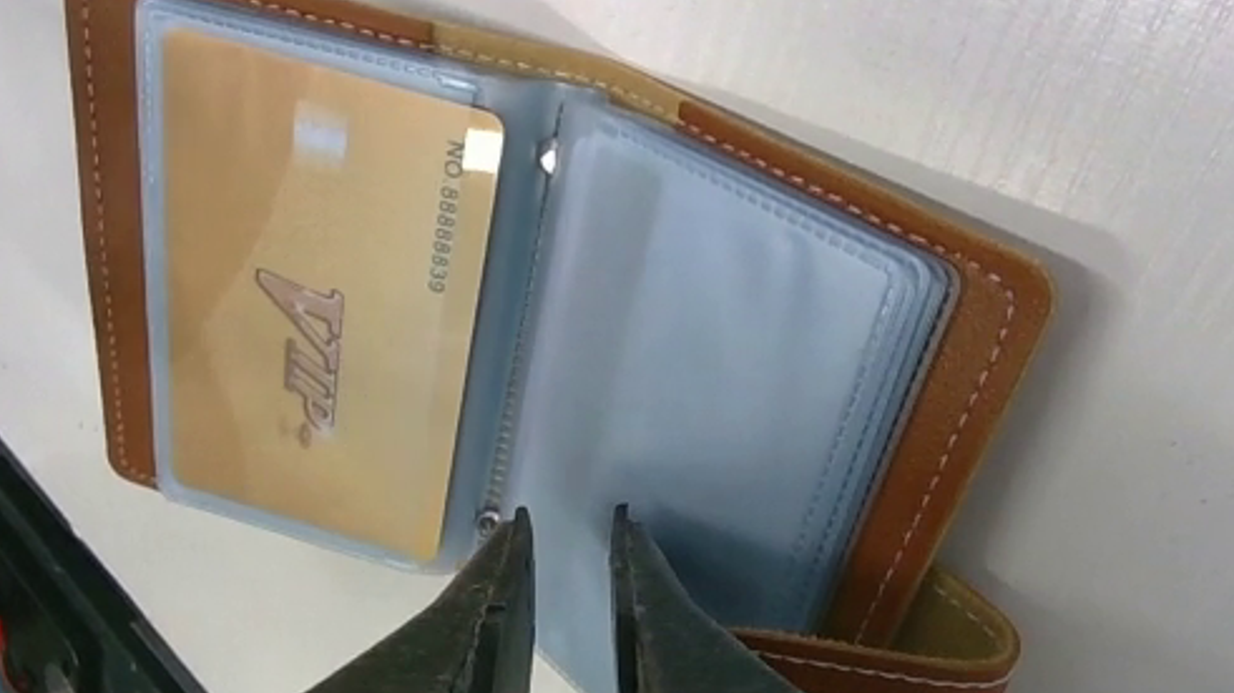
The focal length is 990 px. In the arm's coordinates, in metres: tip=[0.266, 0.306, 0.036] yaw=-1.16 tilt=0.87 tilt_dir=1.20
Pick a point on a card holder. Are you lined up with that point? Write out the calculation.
Card holder: pixel (742, 345)
Where the gripper would land if lowered vertically: (606, 528)
Offset right in the image ≈ 0.026 m
Offset up in the image ≈ 0.034 m
Image right, in the arm's axes = (cos(yaw), sin(yaw)) = (cos(-1.16), sin(-1.16)) = (0.399, -0.917)
Image up, in the arm's axes = (-sin(yaw), cos(yaw)) = (0.917, 0.399)
Move = offset right × image right + offset up × image up = 0.026 × (0.399, -0.917) + 0.034 × (0.917, 0.399) = (0.042, -0.010) m
Target = tip + move = (0.266, 0.306) + (0.042, -0.010) = (0.308, 0.296) m
Length of the move = √(0.042² + (-0.010)²) = 0.043 m
Lined up (within 0.02 m)? 0.043 ≥ 0.02, so no
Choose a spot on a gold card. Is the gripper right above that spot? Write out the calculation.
Gold card: pixel (330, 194)
Where the gripper would land if lowered vertically: (606, 528)
Offset right in the image ≈ -0.040 m
Offset up in the image ≈ 0.051 m
Image right, in the arm's axes = (cos(yaw), sin(yaw)) = (cos(-1.16), sin(-1.16)) = (0.399, -0.917)
Image up, in the arm's axes = (-sin(yaw), cos(yaw)) = (0.917, 0.399)
Move = offset right × image right + offset up × image up = -0.040 × (0.399, -0.917) + 0.051 × (0.917, 0.399) = (0.031, 0.057) m
Target = tip + move = (0.266, 0.306) + (0.031, 0.057) = (0.297, 0.363) m
Length of the move = √(0.031² + 0.057²) = 0.065 m
Lined up (within 0.02 m)? 0.065 ≥ 0.02, so no
